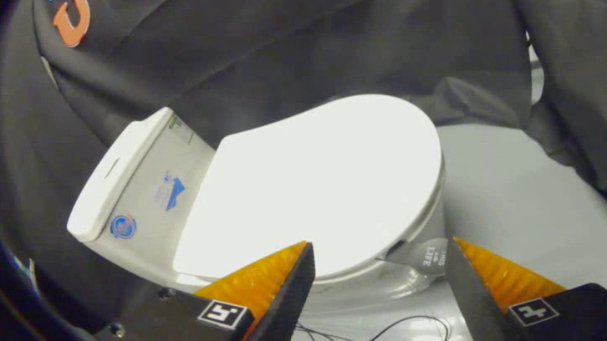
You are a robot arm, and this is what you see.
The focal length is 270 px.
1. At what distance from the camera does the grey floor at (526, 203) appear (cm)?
50.7 centimeters
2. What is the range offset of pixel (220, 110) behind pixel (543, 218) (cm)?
67.3 centimeters
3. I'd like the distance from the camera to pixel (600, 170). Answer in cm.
34.9 centimeters
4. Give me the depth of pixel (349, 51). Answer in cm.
85.0 centimeters
